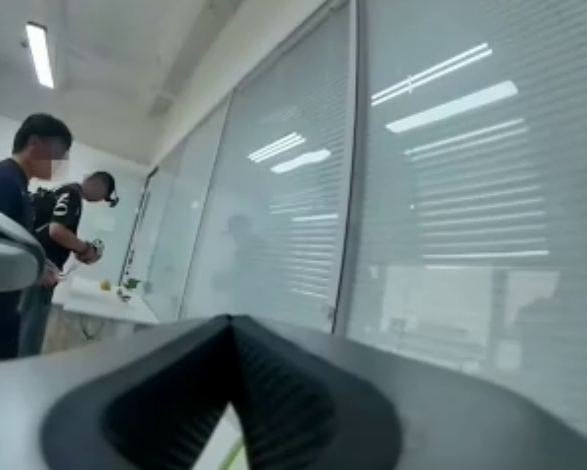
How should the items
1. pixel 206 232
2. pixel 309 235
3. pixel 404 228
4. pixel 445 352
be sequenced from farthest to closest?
pixel 206 232 → pixel 309 235 → pixel 404 228 → pixel 445 352

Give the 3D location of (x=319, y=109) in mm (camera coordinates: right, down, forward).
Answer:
(100, -430, 984)

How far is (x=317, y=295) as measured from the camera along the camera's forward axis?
0.819 meters

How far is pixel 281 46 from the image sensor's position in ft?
4.251

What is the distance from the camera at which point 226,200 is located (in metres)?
1.470

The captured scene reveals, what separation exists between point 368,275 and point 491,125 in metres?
0.413

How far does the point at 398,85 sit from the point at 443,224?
39.7 centimetres

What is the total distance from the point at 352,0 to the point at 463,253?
938 millimetres

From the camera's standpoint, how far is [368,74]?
0.829m

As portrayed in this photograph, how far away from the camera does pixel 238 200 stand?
4.463ft

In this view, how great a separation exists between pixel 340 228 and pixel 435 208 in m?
0.245

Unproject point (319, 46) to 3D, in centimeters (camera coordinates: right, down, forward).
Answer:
(13.0, -74.9, 105.9)

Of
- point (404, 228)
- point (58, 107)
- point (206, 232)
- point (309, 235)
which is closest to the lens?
point (404, 228)

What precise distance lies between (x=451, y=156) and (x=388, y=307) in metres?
0.339

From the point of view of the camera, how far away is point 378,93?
30.99 inches

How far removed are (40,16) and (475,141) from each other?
398.9 cm

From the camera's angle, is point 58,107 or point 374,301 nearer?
point 374,301

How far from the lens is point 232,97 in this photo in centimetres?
176.8

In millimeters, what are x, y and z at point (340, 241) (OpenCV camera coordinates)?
(120, 19, 775)

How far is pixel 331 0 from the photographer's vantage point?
39.86 inches

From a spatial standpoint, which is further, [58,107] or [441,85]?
[58,107]

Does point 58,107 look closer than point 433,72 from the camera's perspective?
No

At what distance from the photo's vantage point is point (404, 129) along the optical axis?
0.702 m
